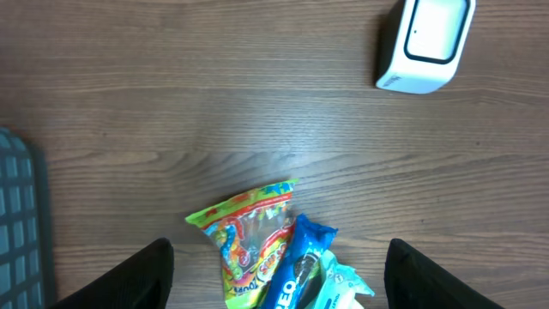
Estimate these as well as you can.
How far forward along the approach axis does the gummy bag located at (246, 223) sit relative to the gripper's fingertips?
Around 19.0 cm.

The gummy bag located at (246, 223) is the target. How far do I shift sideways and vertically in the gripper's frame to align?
Left 3.4 cm, down 14.5 cm.

